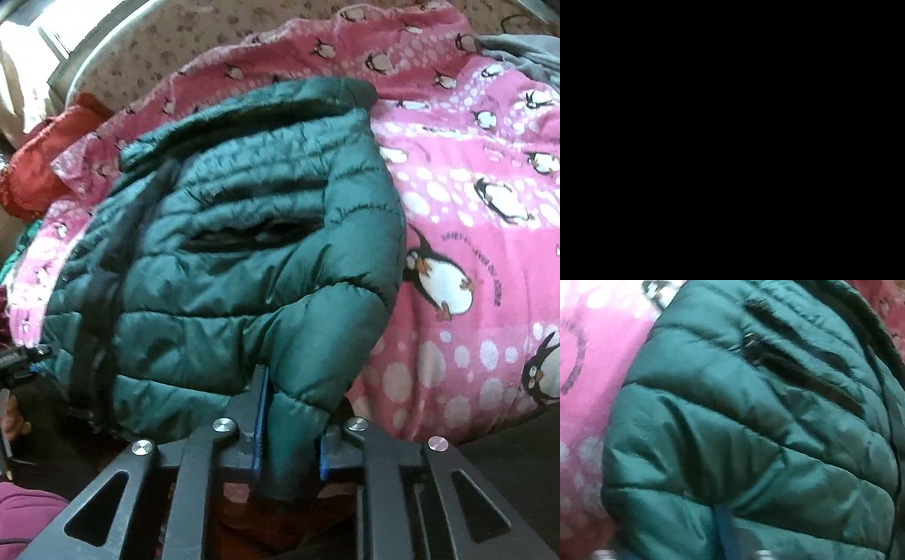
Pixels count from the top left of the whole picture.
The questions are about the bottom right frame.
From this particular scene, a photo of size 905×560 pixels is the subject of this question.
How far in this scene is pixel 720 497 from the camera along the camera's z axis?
110 millimetres

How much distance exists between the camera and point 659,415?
0.338 feet

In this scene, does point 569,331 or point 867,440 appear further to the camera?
point 867,440

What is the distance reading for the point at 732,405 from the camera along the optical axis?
0.399 ft

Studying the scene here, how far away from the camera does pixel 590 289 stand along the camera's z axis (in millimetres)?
133

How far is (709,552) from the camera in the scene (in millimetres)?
93

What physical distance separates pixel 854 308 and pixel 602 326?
33.5 cm

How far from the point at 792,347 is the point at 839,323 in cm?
12.9

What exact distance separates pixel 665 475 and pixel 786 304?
193 mm

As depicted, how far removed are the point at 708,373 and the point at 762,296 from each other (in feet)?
0.382

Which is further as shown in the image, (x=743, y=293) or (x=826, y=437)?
(x=743, y=293)

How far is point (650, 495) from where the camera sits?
89 mm

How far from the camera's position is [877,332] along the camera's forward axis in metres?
0.333

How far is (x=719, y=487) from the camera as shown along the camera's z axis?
0.360 feet

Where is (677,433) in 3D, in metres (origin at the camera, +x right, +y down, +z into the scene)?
(-0.023, 0.005, 0.104)

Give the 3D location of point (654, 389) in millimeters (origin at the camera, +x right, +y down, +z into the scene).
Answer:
(-34, -14, 108)

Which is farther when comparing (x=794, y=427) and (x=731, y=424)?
(x=794, y=427)
